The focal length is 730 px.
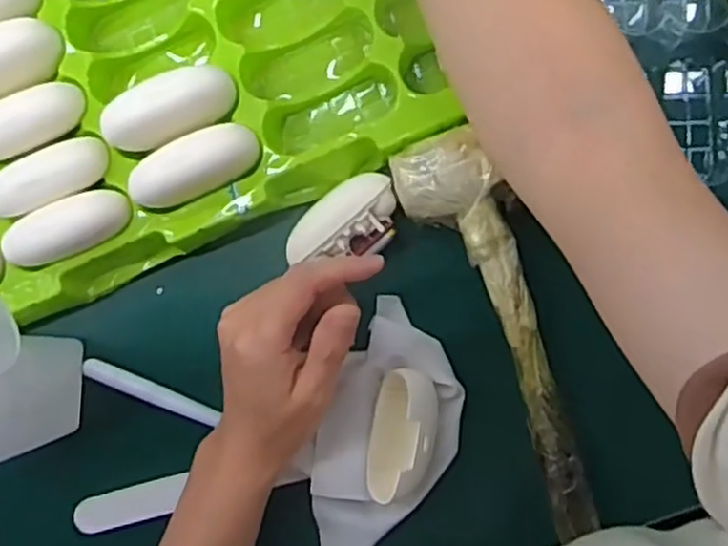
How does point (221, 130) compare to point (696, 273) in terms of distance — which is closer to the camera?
point (696, 273)

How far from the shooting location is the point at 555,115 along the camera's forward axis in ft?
1.00

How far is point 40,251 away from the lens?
38.5cm

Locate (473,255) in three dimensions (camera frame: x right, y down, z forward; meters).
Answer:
(0.056, -0.009, 0.375)

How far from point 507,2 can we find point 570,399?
0.20m

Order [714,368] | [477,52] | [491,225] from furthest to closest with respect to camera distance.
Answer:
[491,225], [477,52], [714,368]

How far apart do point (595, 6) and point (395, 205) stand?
134 millimetres

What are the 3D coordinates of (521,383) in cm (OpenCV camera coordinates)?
(8.2, 5.7, 37.9)

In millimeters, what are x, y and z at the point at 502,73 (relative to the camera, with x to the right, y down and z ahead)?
(62, -88, 325)

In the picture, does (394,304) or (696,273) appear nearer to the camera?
(696,273)

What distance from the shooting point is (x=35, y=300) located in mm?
388

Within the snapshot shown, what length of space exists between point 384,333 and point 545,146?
0.14 meters

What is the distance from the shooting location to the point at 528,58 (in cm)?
31.5

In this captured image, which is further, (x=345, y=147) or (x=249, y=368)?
(x=345, y=147)

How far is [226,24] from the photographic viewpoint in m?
0.39

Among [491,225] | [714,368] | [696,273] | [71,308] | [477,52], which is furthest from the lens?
[71,308]

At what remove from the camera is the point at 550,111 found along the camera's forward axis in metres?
0.31

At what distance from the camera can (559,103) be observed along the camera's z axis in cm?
30.5

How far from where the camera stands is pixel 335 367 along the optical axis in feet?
1.08

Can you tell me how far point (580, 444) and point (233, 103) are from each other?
0.825ft

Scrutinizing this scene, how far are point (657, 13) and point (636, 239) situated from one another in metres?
0.16

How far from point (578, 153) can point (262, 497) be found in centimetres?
23.1

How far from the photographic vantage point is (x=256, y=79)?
1.309 feet
